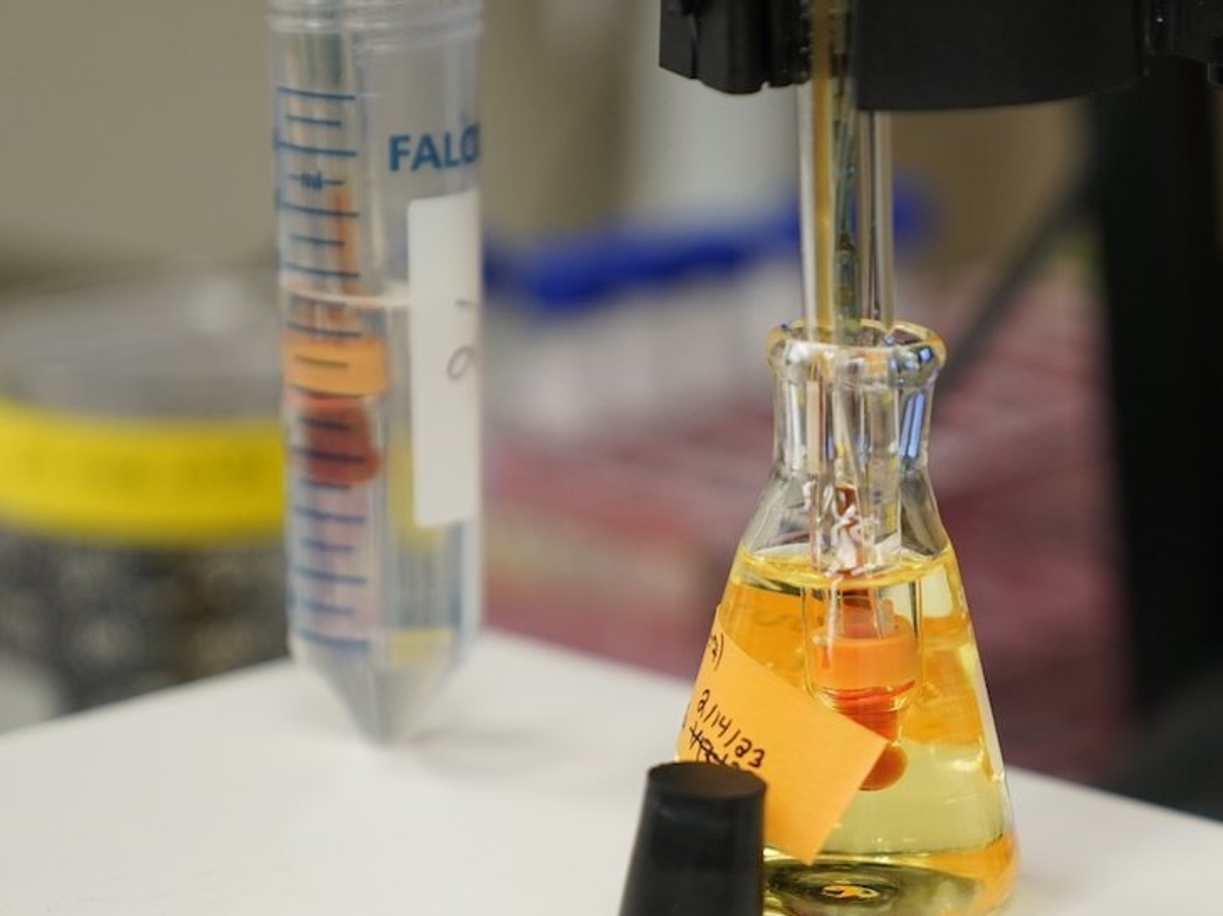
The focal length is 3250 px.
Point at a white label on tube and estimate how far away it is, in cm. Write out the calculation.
Position in the image: (443, 356)
Endpoints: (443, 525), (447, 195)
Apparent size = sqrt((447 - 443)^2 + (525 - 195)^2) = 330 px
True size ≈ 5.0 cm
Depth = focal length * true size / apparent size = 3250 * 5.0 / 330 = 49.2 cm
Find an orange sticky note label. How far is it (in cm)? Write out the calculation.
Position in the image: (777, 745)
Endpoints: (702, 668), (843, 811)
Apparent size = sqrt((843 - 702)^2 + (811 - 668)^2) = 201 px
True size ≈ 2.7 cm
Depth = focal length * true size / apparent size = 3250 * 2.7 / 201 = 43.7 cm
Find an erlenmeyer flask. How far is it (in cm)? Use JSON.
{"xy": [871, 643], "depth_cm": 42.9}
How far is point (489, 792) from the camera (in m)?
0.486
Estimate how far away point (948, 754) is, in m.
0.435
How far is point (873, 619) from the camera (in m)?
0.431
